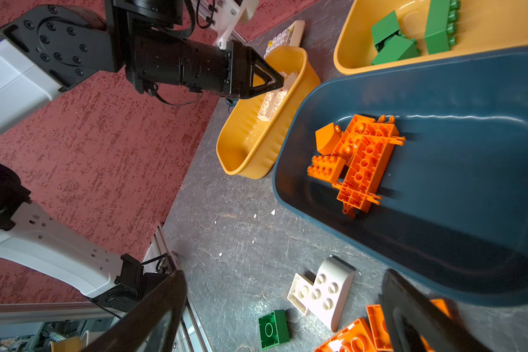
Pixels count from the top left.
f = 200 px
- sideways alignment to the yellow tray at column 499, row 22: 22 cm to the right
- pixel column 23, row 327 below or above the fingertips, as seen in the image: below
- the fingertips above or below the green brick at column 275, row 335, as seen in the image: above
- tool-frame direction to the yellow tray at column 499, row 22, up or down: up
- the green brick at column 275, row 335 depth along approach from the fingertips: 7 cm
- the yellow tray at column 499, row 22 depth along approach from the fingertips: 18 cm
